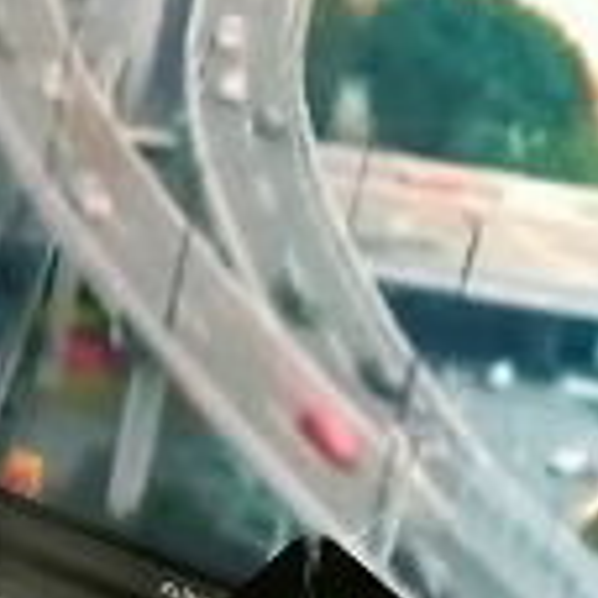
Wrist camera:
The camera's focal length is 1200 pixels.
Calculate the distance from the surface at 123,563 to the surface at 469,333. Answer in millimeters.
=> 149 millimetres.
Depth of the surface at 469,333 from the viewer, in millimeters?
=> 360 millimetres.
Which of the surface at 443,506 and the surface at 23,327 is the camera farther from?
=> The surface at 23,327.
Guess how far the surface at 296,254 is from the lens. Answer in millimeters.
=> 379 millimetres.
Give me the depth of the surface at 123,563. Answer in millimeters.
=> 414 millimetres.
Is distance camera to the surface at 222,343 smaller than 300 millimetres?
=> No.
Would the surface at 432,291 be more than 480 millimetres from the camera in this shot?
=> No.
